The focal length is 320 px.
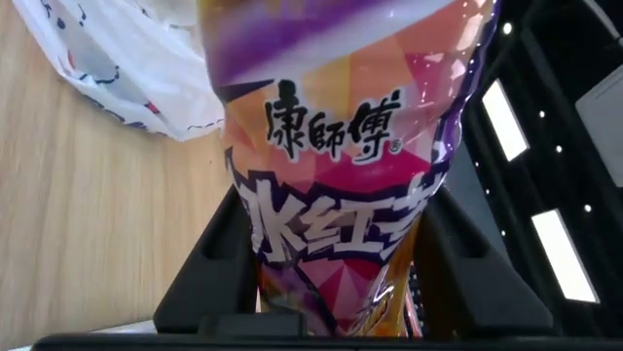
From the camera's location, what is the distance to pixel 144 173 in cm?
24.3

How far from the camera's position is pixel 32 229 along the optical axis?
148 millimetres

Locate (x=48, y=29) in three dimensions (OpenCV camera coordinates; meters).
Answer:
(-0.138, -0.078, 0.165)

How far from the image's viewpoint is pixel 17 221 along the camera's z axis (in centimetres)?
14.2

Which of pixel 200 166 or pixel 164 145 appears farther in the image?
pixel 200 166

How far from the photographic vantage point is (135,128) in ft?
0.81

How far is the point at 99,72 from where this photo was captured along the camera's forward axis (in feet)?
0.63

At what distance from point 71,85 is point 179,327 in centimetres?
19.5

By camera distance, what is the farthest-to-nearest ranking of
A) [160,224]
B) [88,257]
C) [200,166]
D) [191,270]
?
[200,166], [160,224], [88,257], [191,270]

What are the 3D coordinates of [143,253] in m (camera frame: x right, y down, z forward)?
(-0.116, 0.053, 0.220)

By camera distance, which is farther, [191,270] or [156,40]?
[156,40]

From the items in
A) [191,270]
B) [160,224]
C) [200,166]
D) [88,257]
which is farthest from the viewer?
[200,166]

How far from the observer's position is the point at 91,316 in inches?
6.57

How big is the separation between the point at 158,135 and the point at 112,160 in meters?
0.07

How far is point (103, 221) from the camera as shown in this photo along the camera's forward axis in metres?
0.19

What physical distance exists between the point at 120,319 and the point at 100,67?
0.497 feet

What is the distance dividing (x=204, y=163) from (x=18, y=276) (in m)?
0.23

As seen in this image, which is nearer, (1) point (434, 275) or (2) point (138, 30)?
(1) point (434, 275)

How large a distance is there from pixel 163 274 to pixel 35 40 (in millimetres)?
166

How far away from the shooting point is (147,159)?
25.2 centimetres

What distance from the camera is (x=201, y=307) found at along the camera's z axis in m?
0.07

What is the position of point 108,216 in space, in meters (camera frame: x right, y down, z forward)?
(-0.125, 0.025, 0.196)

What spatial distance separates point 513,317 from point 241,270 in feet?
0.20
